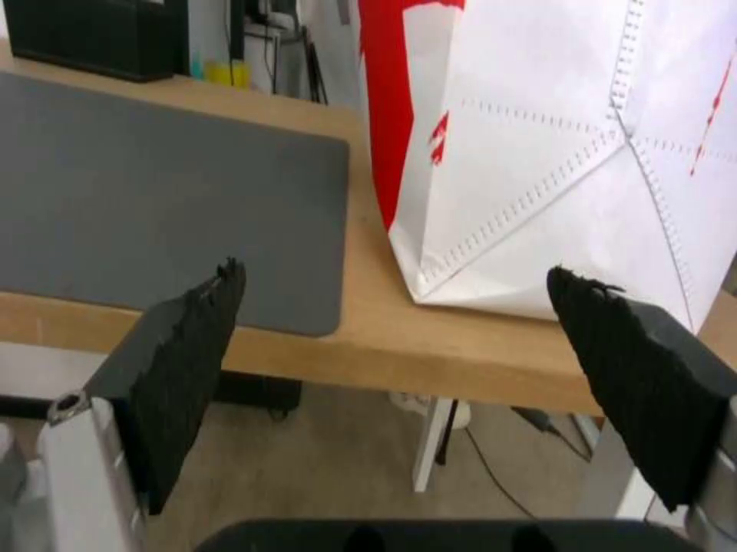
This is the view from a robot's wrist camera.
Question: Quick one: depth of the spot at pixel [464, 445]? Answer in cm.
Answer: Approximately 132.7 centimetres.

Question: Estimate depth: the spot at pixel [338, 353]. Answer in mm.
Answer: Approximately 202 millimetres.

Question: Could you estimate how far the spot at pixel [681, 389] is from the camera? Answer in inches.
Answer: Approximately 3.1 inches.

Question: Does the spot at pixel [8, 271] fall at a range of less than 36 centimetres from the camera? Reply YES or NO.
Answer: YES.

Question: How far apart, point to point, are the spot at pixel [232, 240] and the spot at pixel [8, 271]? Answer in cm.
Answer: Approximately 12.1 centimetres.

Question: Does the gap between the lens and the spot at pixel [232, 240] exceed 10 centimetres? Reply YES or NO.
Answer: YES.

